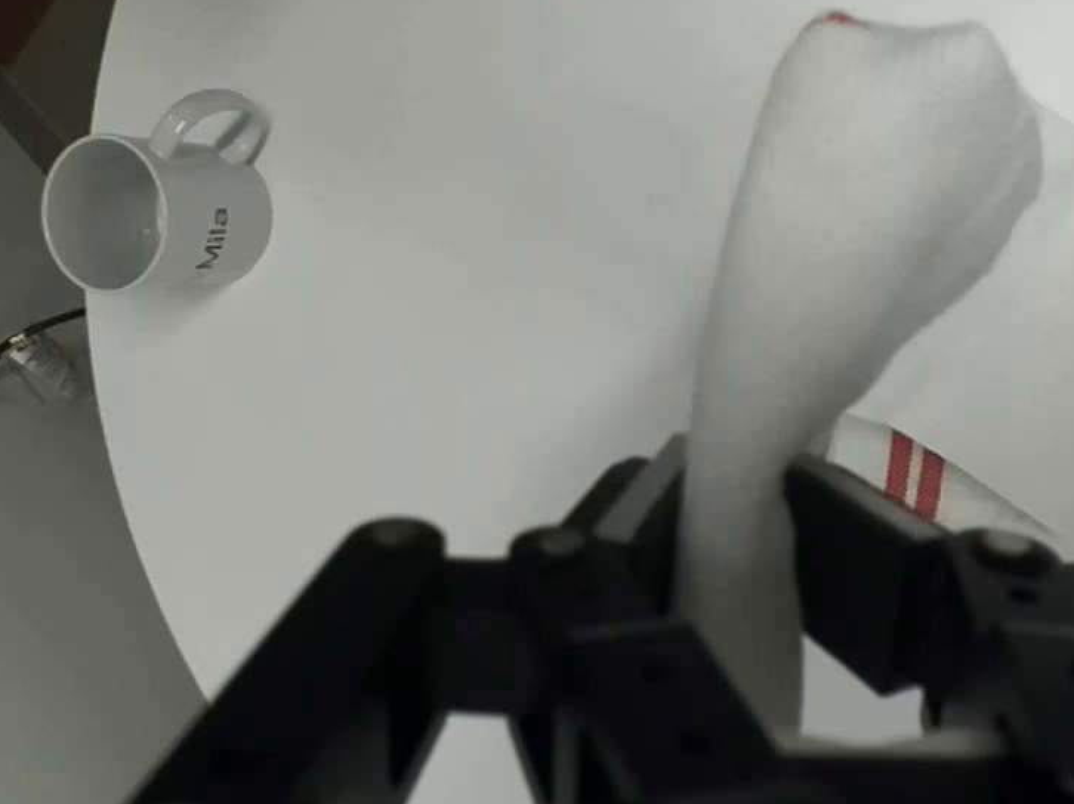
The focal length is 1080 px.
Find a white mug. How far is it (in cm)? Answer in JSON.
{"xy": [204, 210], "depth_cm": 59.3}
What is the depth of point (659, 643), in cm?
10.1
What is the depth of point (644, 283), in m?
0.563
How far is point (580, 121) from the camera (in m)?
0.567
